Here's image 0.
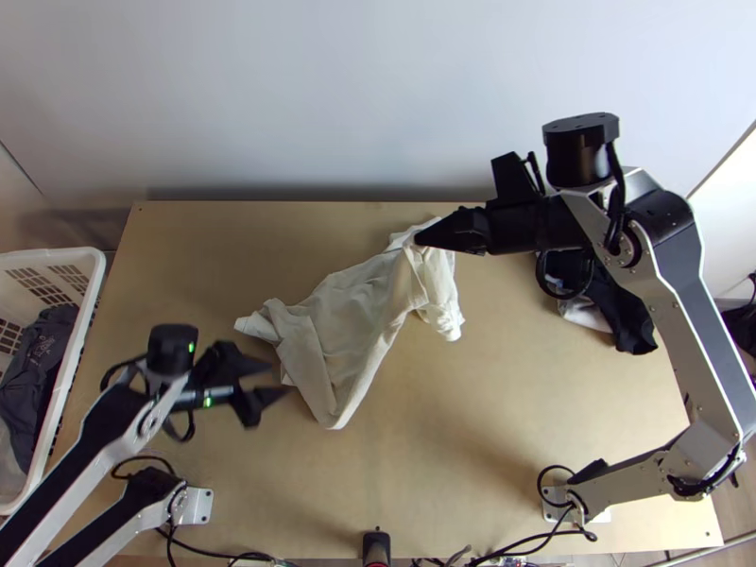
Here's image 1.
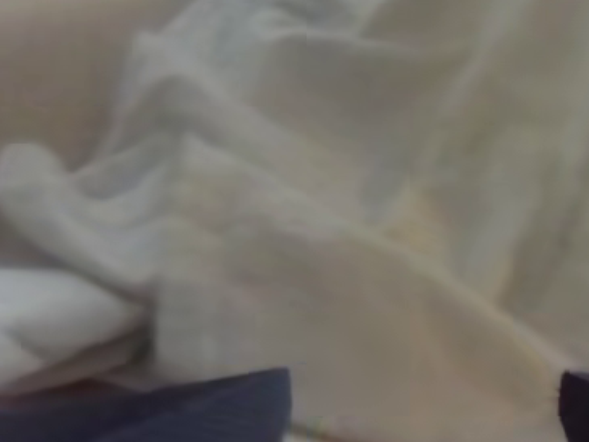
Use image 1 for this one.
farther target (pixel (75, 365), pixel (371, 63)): pixel (371, 63)
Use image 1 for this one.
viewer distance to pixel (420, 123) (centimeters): 28.1
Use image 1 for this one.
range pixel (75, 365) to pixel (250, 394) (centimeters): 14.7
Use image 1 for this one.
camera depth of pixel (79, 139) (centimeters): 29.9
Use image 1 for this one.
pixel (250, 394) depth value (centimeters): 9.1
